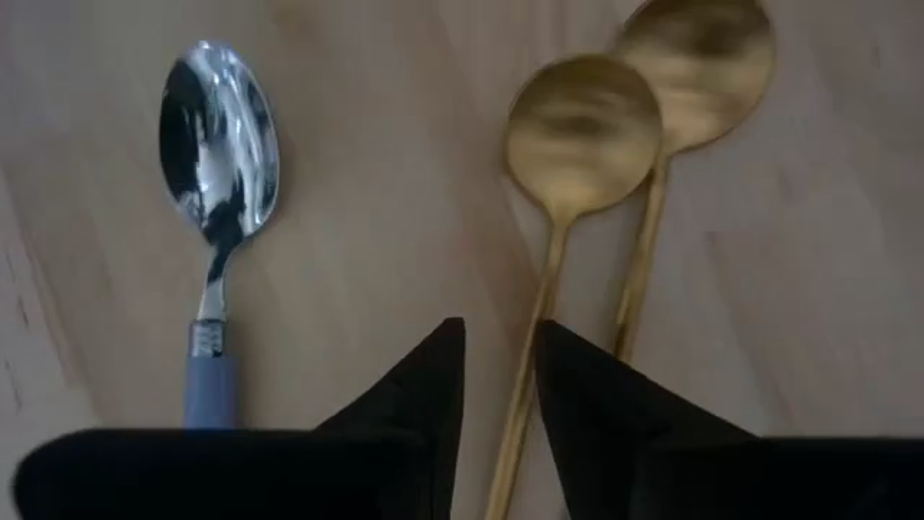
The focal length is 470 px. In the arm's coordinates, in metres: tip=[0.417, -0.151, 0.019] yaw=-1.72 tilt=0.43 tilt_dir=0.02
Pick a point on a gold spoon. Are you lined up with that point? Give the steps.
Gold spoon: at (585, 116)
Spot straight below the gripper: (507, 337)
Gap right in the image ≈ 0.022 m
Gap up in the image ≈ 0.061 m
Image right, in the arm's axes = (cos(yaw), sin(yaw)) = (cos(-1.72), sin(-1.72)) = (-0.149, -0.989)
Image up, in the arm's axes = (-sin(yaw), cos(yaw)) = (0.989, -0.149)
Move = gap right · image right + gap up · image up = 0.022 · (-0.149, -0.989) + 0.061 · (0.989, -0.149) = (0.057, -0.031) m
Target = tip + move = (0.417, -0.151) + (0.057, -0.031) = (0.474, -0.182) m
Length of the move = √(0.057² + (-0.031)²) = 0.065 m
Lined up (within 0.02 m)? 0.065 ≥ 0.02, so no
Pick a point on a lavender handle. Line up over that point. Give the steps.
Lavender handle: at (210, 412)
Spot straight below the gripper: (507, 337)
Gap right in the image ≈ -0.086 m
Gap up in the image ≈ -0.021 m
Image right, in the arm's axes = (cos(yaw), sin(yaw)) = (cos(-1.72), sin(-1.72)) = (-0.149, -0.989)
Image up, in the arm's axes = (-sin(yaw), cos(yaw)) = (0.989, -0.149)
Move = gap right · image right + gap up · image up = -0.086 · (-0.149, -0.989) + (-0.021) · (0.989, -0.149) = (-0.008, 0.088) m
Target = tip + move = (0.417, -0.151) + (-0.008, 0.088) = (0.409, -0.063) m
Length of the move = √((-0.008)² + 0.088²) = 0.088 m
Lined up already (within 0.02 m)? 0.088 ≥ 0.02, so no
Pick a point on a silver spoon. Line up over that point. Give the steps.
Silver spoon: at (220, 146)
Spot straight below the gripper: (507, 337)
Gap right in the image ≈ -0.077 m
Gap up in the image ≈ 0.053 m
Image right, in the arm's axes = (cos(yaw), sin(yaw)) = (cos(-1.72), sin(-1.72)) = (-0.149, -0.989)
Image up, in the arm's axes = (-sin(yaw), cos(yaw)) = (0.989, -0.149)
Move = gap right · image right + gap up · image up = -0.077 · (-0.149, -0.989) + 0.053 · (0.989, -0.149) = (0.064, 0.068) m
Target = tip + move = (0.417, -0.151) + (0.064, 0.068) = (0.481, -0.083) m
Length of the move = √(0.064² + 0.068²) = 0.093 m
Lined up already (within 0.02 m)? 0.093 ≥ 0.02, so no
